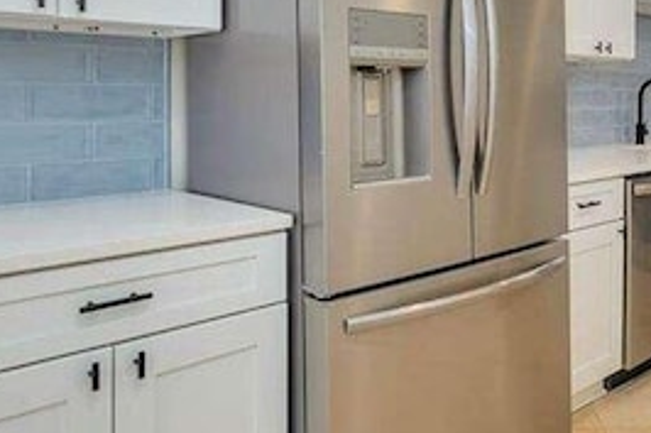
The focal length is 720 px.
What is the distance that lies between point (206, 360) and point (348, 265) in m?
0.37

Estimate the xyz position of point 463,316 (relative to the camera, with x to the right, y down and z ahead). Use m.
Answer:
(0.39, 0.27, 1.97)

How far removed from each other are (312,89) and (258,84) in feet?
0.84

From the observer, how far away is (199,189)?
2276 millimetres

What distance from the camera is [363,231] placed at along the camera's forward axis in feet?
5.80

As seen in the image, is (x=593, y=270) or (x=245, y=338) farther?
(x=593, y=270)

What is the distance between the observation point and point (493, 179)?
2.00 m

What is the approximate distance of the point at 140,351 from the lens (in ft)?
5.41

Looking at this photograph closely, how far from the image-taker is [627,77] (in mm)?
3828

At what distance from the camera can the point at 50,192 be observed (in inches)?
86.6

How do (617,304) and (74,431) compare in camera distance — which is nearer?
(74,431)

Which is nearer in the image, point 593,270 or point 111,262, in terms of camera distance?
point 111,262

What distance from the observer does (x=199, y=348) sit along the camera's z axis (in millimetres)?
1731

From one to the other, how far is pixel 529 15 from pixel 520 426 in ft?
4.08

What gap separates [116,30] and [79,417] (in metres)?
1.04

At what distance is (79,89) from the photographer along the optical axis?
7.22 feet

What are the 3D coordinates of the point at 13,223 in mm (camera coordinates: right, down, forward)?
(-672, 6, 1839)

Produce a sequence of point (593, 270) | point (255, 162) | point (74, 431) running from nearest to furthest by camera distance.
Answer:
point (74, 431) < point (255, 162) < point (593, 270)

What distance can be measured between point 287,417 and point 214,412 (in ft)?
0.66

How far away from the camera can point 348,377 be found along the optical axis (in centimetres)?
178

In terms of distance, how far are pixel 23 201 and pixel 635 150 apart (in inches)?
106

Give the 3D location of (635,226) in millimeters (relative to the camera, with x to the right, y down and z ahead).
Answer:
(1255, 47, 2733)

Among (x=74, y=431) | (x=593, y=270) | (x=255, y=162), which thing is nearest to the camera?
(x=74, y=431)
